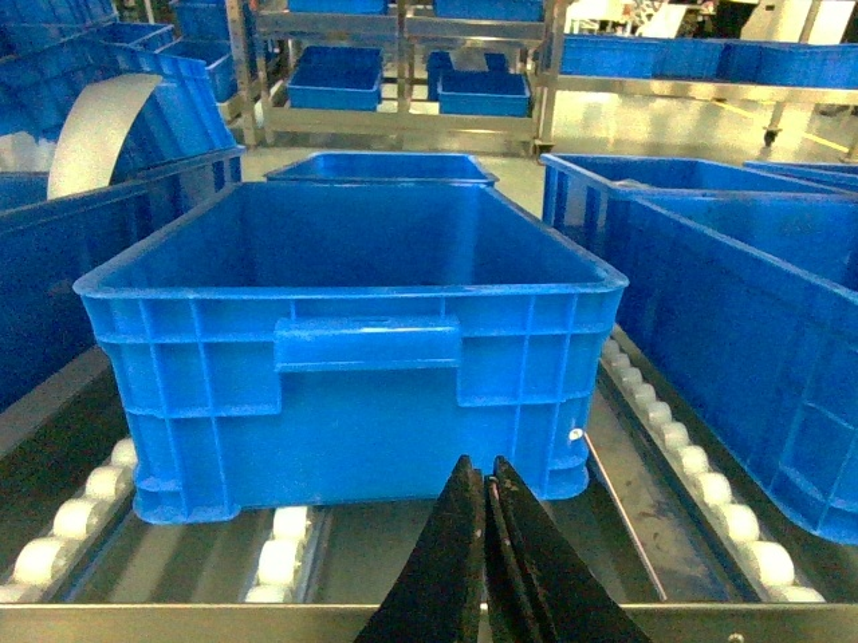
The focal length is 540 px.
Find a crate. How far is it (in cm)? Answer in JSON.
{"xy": [350, 389], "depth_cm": 32.0}
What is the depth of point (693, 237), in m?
0.500
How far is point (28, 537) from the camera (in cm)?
37.9
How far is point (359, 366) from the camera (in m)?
0.297
